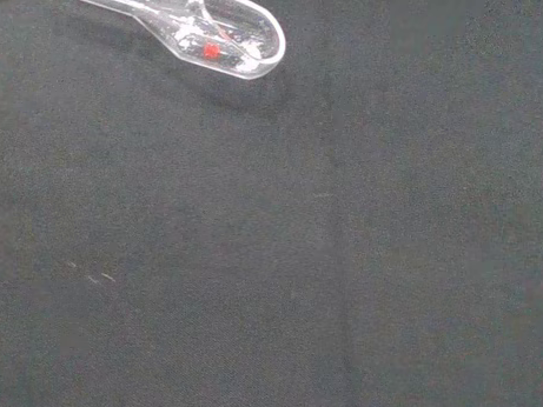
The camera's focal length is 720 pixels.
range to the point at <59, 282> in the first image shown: 0.275 m
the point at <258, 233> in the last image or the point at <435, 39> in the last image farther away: the point at <435, 39> in the last image
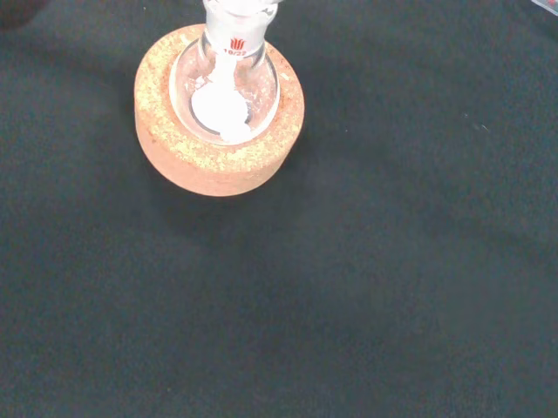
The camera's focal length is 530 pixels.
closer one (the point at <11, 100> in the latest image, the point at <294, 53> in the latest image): the point at <11, 100> in the latest image
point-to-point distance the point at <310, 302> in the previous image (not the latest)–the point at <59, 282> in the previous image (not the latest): 0.102 m
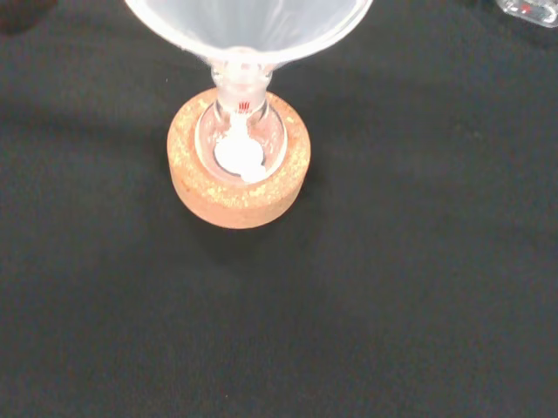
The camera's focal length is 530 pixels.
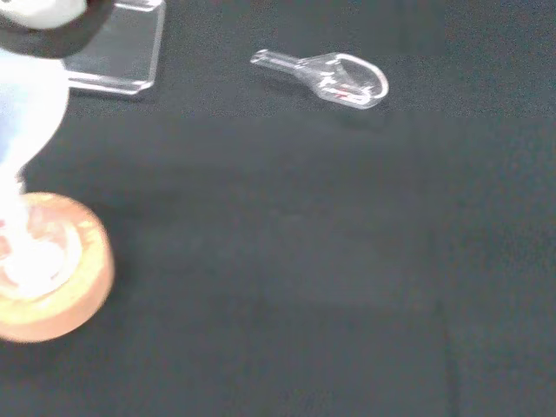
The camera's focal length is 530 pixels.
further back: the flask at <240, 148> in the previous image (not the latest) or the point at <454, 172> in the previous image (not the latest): the point at <454, 172> in the previous image (not the latest)
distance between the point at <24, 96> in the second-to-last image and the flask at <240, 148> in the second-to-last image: 0.140 m
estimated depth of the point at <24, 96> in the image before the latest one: 0.321 m
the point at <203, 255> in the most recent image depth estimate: 0.337 m
